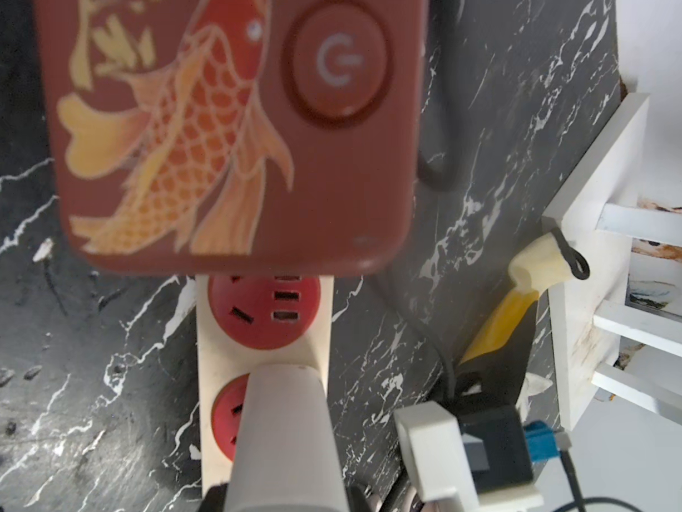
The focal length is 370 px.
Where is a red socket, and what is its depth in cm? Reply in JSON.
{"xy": [225, 426], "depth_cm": 12.9}
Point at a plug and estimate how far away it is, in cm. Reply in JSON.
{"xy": [286, 460], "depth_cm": 8.1}
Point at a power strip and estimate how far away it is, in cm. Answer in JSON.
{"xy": [265, 332], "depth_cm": 12.3}
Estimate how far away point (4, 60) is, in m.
0.104
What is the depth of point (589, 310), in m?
0.442
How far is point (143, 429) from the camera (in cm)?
16.6
